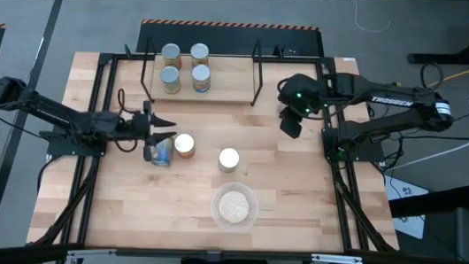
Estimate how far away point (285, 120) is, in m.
0.801
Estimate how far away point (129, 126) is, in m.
0.826
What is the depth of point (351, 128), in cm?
89.8
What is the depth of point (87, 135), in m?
0.807
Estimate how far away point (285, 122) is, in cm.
79.5
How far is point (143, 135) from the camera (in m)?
0.815
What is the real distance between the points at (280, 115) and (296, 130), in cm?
10.6
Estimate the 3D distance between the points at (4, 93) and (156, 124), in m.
0.409
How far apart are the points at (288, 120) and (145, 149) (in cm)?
41.1
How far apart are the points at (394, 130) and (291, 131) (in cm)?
30.1
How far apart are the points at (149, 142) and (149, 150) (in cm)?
2.8
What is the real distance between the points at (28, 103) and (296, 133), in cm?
72.2
